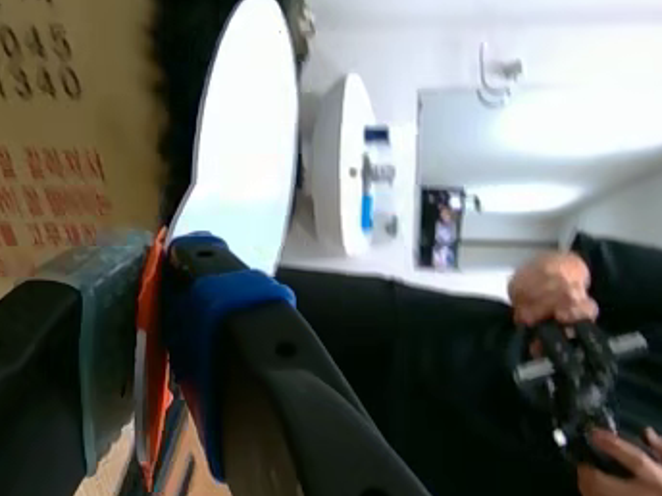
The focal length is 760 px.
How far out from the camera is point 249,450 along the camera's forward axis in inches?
3.46

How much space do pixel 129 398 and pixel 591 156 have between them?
9.529 feet

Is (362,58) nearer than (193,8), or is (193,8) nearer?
(193,8)

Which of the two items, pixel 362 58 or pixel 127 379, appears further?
pixel 362 58

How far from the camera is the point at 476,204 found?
3116 mm

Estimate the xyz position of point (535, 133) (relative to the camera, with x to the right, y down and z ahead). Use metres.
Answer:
(0.697, -0.396, 2.702)

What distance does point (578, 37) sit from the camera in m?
2.410

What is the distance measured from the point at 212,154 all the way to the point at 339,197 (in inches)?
82.58

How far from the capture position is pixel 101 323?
0.099 m

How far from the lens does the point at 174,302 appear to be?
0.355ft

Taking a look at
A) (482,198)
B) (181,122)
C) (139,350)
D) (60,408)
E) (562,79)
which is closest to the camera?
(60,408)

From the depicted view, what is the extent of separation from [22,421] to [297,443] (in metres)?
0.031

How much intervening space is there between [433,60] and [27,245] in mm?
2430

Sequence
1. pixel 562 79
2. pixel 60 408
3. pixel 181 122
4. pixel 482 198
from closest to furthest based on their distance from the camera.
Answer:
pixel 60 408 → pixel 181 122 → pixel 562 79 → pixel 482 198

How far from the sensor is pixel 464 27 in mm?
2450

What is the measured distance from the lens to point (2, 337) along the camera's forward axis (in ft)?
0.273

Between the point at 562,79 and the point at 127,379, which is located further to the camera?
the point at 562,79

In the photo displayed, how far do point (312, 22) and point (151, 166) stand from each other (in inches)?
89.73

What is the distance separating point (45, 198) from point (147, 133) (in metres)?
0.030

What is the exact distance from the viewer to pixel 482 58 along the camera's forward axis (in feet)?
8.059

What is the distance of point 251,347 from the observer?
89mm

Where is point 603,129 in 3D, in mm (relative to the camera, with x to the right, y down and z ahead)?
(895, -394, 2626)

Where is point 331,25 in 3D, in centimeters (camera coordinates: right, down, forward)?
(-0.1, -72.2, 246.0)
